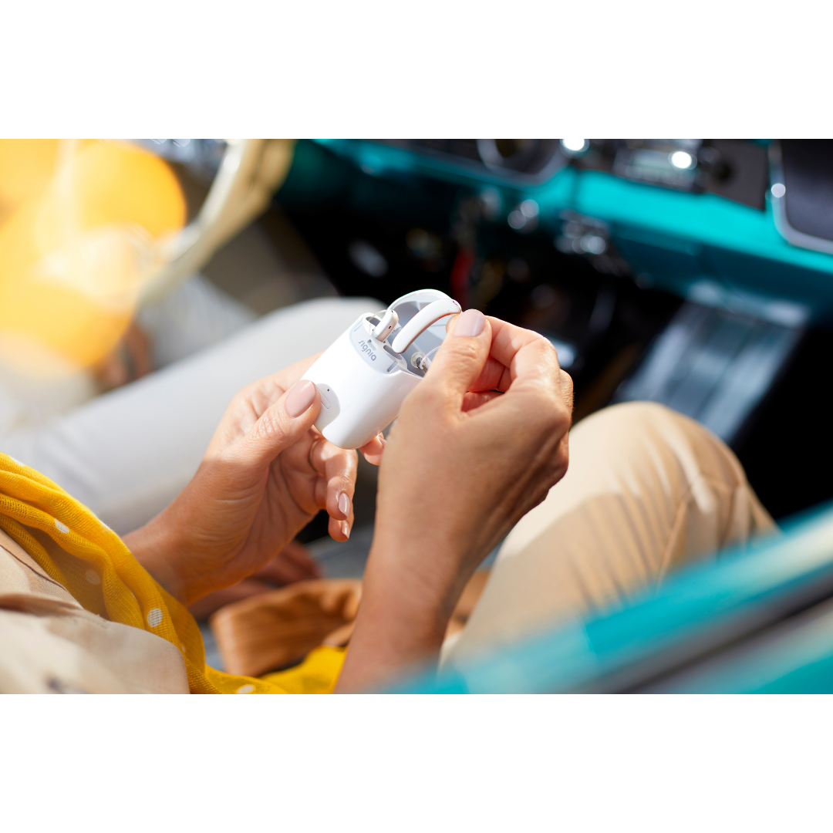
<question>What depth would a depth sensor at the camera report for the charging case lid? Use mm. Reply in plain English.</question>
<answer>The depth at the charging case lid is 359 millimeters.</answer>
